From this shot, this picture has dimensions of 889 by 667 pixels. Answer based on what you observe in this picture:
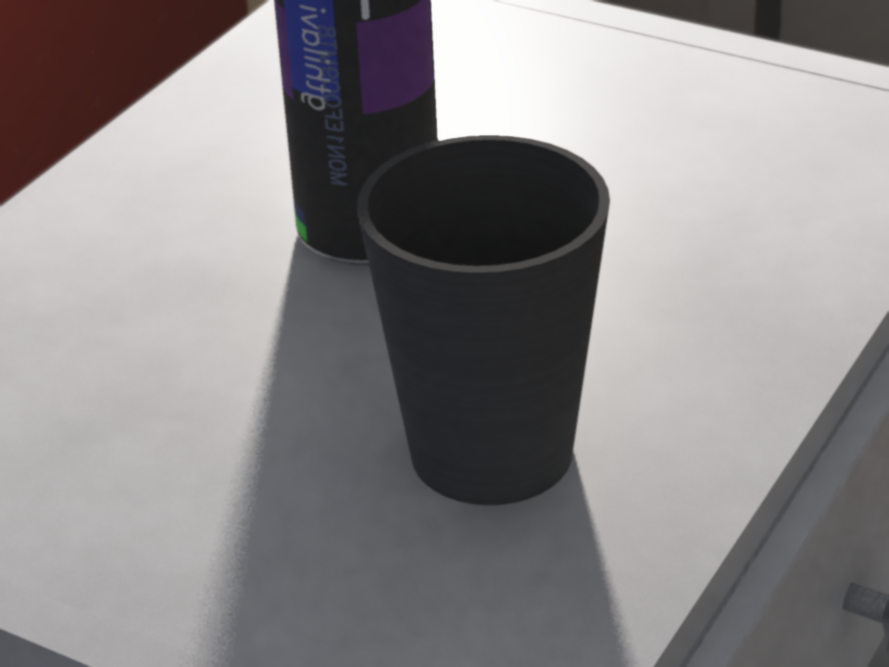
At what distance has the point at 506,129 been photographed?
803mm

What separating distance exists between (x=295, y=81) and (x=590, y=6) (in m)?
0.22

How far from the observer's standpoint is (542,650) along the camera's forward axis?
0.58 metres

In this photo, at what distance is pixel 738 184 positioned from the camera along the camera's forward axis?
0.77m

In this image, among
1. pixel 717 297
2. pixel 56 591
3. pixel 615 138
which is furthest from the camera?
pixel 615 138

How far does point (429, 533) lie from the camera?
2.027 feet

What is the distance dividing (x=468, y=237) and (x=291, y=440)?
87 mm

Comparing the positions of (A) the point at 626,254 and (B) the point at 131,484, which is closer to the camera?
(B) the point at 131,484

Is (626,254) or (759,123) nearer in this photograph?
(626,254)

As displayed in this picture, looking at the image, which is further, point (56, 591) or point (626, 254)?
point (626, 254)

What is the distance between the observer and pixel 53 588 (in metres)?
0.60

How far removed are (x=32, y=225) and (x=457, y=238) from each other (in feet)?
0.66

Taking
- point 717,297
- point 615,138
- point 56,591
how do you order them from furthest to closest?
1. point 615,138
2. point 717,297
3. point 56,591

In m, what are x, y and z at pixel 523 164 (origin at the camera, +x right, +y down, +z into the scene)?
(0.024, -0.051, 0.619)

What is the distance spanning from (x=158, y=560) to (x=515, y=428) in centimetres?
11.3

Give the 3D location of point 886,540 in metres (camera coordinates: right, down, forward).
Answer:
(0.158, 0.074, 0.739)

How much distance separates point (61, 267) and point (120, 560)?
0.16 m

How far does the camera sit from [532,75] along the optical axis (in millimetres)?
836

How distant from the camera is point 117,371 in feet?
2.26

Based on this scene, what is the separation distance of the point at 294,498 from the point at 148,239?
0.16m

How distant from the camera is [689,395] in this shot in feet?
2.18

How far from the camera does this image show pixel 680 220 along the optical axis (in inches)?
29.40

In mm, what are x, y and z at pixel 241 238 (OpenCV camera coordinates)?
(-74, -34, 749)
